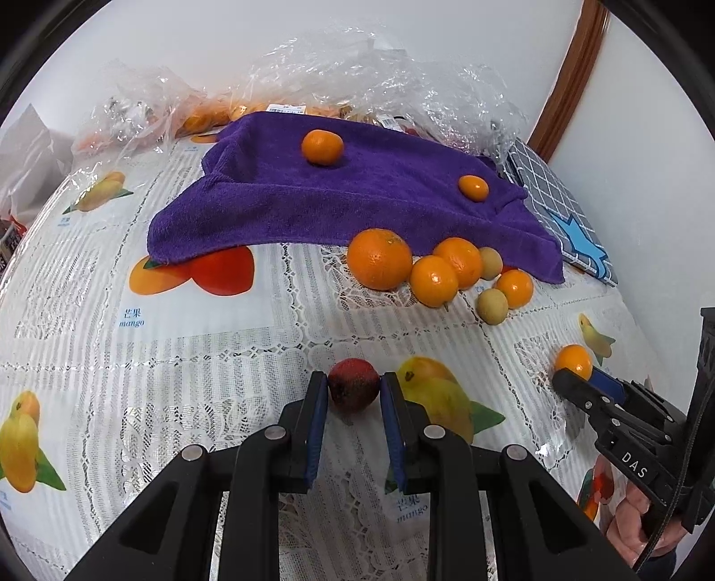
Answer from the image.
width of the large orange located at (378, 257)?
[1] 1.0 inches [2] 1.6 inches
2
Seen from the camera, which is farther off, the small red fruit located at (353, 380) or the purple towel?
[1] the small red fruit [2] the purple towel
2
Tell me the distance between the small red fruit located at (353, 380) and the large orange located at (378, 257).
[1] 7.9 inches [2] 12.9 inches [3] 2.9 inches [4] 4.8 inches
3
